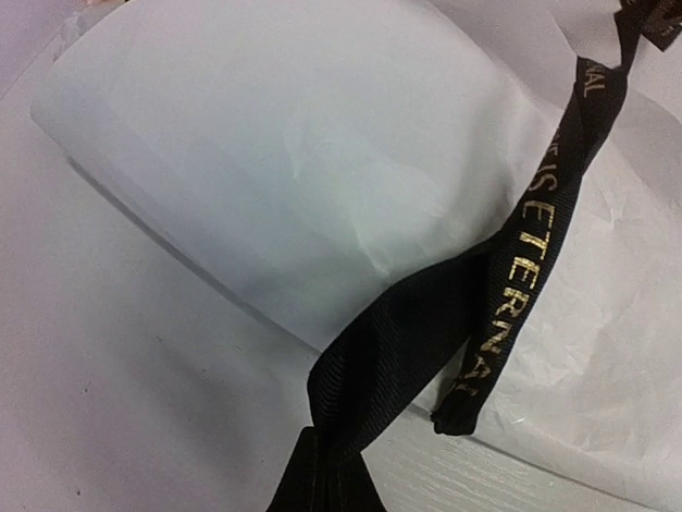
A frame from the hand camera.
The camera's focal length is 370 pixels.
point (201, 19) distance from lens ... 0.10m
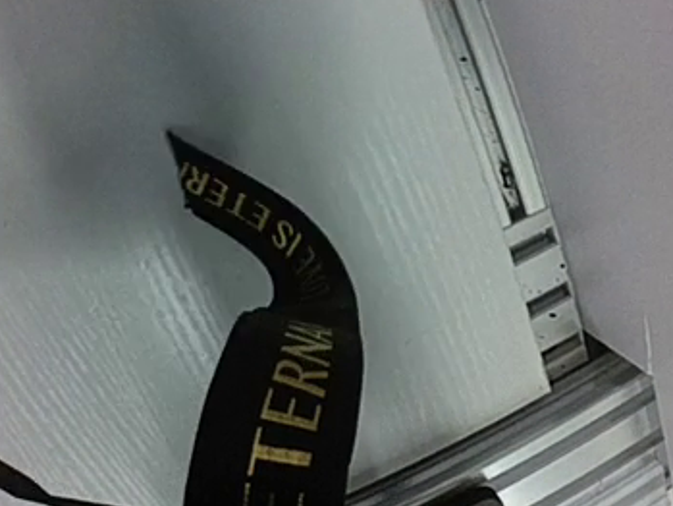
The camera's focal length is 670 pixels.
point (537, 149) distance from lens ... 0.27m
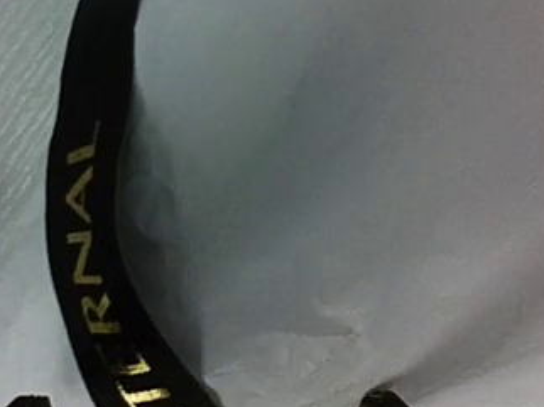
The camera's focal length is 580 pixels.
point (413, 179) distance from lens ... 0.13m
